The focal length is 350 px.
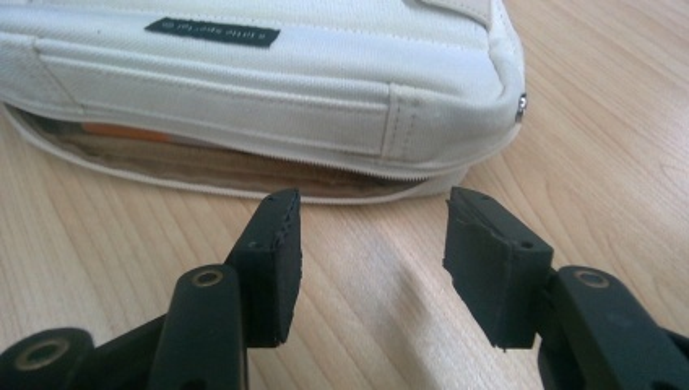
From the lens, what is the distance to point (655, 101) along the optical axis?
0.18m

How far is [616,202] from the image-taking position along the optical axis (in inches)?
5.97

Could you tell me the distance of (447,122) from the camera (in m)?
0.12

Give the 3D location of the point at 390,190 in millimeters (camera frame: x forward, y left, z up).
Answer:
(141, -19, 1)

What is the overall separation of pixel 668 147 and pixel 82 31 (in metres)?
0.25

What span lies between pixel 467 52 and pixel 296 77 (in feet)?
0.19

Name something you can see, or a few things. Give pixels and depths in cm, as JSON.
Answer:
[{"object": "pouch", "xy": [268, 90], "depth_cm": 11.4}, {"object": "dark label", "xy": [213, 31], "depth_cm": 11.8}]

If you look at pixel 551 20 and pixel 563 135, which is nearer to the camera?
pixel 563 135

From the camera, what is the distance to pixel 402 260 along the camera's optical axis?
0.14m

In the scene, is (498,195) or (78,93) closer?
(78,93)

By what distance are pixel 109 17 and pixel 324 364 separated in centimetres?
14.1

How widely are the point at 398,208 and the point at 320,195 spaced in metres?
0.03

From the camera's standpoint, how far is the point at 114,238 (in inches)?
5.59

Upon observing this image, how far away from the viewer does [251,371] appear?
0.12 m

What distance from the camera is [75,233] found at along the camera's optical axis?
0.14m

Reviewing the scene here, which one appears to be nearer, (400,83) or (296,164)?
(400,83)

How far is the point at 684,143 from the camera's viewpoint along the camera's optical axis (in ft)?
0.54

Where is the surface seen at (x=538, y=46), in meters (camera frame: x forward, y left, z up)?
(0.193, -0.107, 0.082)
